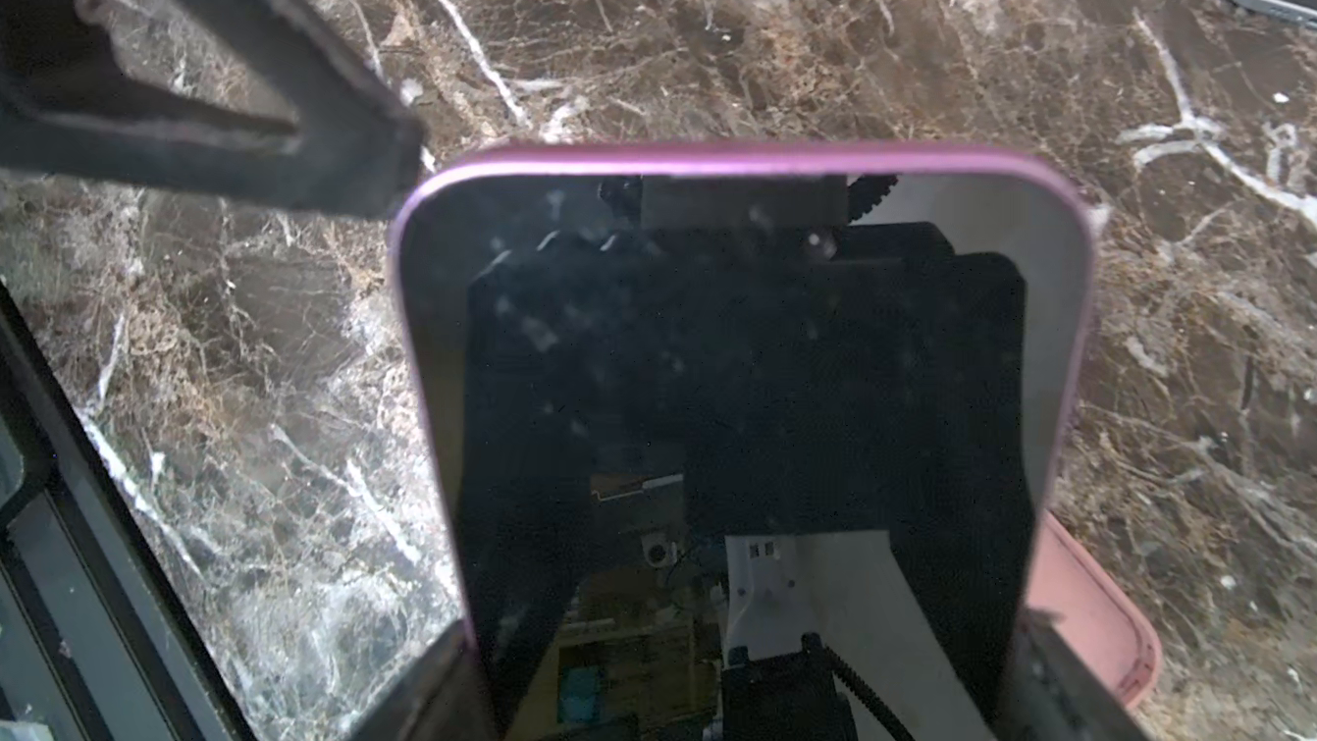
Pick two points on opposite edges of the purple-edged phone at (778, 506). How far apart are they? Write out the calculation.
True size ≈ 6.9 cm
Endpoints: (447, 506), (1040, 506)
Apparent size = 1040 − 447 = 593 px
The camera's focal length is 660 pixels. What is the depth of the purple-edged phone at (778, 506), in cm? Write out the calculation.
Distance from the camera = focal length × true size ÷ apparent size = 660 × 6.9 ÷ 593 = 7.7 cm
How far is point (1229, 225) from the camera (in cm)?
22.6
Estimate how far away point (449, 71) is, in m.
0.283
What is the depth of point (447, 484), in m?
0.076
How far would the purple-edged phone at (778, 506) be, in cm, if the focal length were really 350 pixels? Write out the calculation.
Distance from the camera = focal length × true size ÷ apparent size = 350 × 6.9 ÷ 593 = 4.1 cm
